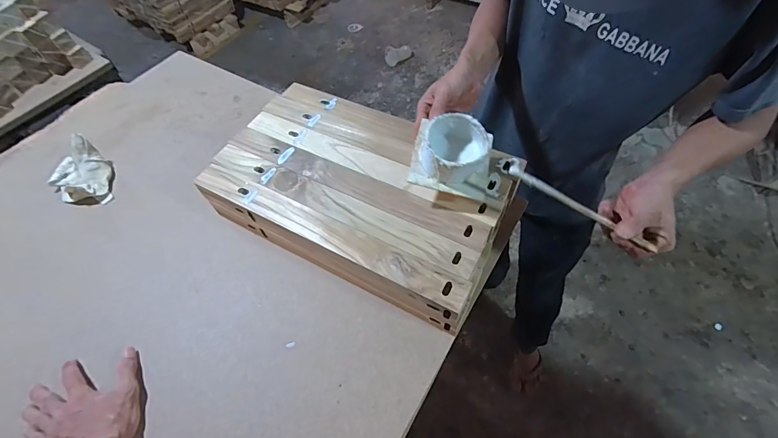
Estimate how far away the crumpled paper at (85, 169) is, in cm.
69.8
